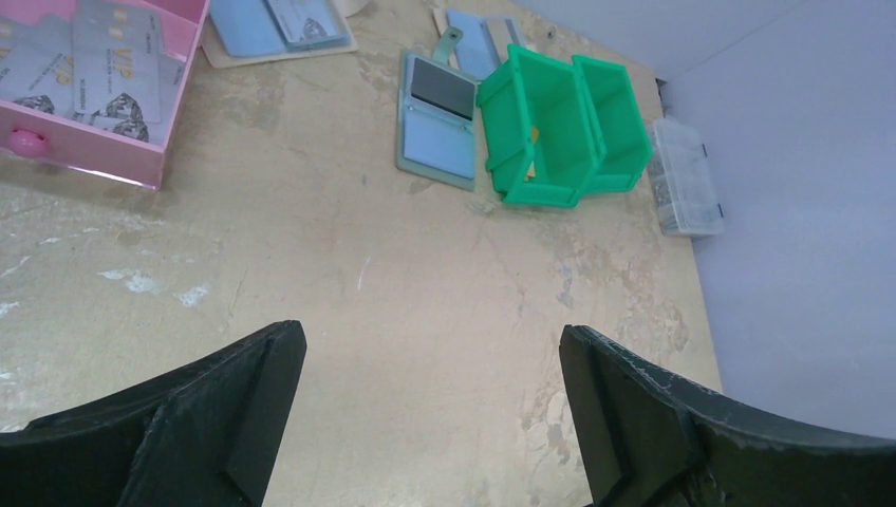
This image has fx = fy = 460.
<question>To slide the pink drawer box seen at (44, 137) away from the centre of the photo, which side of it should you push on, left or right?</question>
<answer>right</answer>
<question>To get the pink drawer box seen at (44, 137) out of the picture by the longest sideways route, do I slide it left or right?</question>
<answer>right</answer>
